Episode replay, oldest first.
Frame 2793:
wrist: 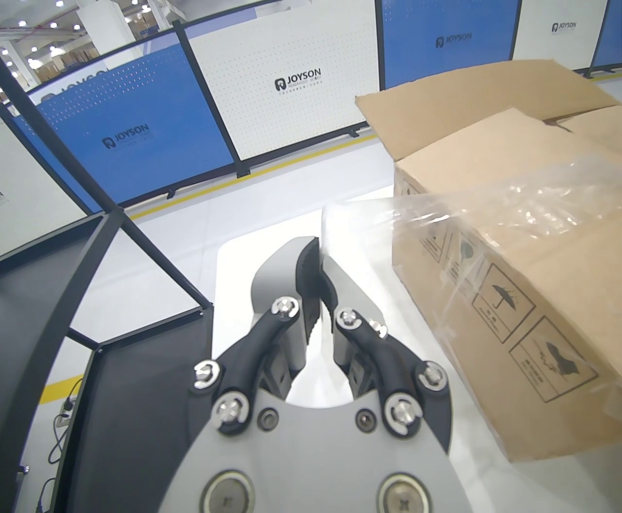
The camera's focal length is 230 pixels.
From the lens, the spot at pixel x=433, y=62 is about 2.03 m away.
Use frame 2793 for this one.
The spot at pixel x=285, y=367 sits 0.09 m from the camera.
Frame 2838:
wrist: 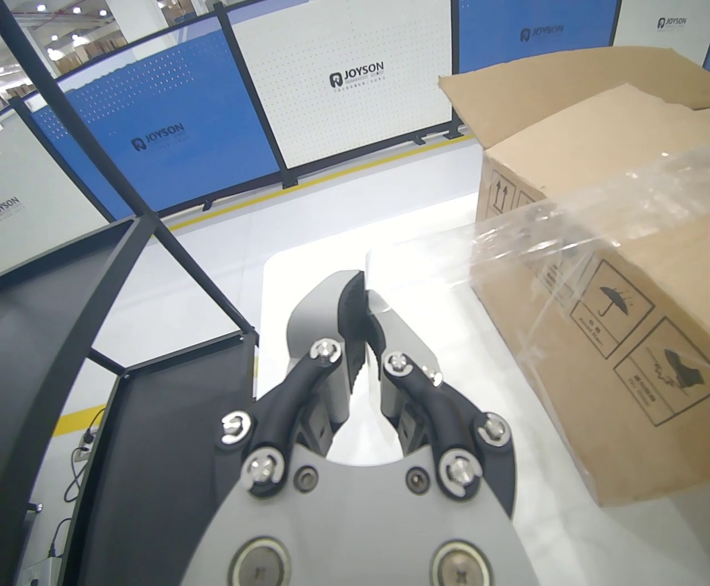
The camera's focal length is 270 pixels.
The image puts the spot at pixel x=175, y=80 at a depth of 1.68 m.
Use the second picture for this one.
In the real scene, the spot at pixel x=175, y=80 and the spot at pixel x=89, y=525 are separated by 2.38 m, point to point.
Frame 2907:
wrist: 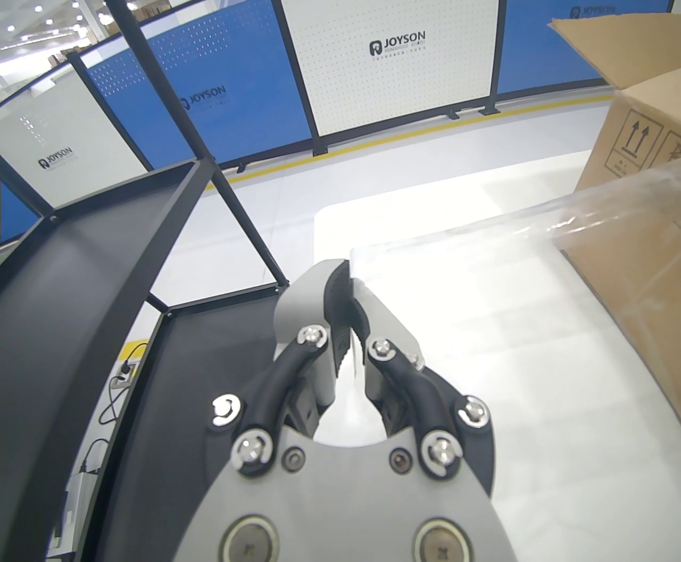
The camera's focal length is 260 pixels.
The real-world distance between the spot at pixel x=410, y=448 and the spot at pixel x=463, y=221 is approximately 0.35 m.
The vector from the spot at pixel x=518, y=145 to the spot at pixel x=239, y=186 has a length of 2.13 m.
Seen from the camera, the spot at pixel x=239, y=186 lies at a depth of 2.13 m.
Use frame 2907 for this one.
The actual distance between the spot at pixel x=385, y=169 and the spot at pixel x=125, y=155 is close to 2.34 m.
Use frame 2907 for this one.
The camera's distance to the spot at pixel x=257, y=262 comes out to 1.43 m.
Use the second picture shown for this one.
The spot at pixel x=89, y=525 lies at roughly 0.44 m from the camera.
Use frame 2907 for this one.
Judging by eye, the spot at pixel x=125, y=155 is 2.18 m from the camera.
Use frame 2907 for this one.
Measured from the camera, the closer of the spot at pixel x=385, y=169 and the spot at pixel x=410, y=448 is the spot at pixel x=410, y=448.
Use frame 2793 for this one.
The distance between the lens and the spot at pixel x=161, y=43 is 1.57 m.
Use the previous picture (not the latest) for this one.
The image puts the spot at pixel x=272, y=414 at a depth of 0.07 m.
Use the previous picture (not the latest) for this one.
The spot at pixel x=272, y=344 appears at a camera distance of 0.33 m.
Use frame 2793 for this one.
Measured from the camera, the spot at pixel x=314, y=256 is 0.12 m away.
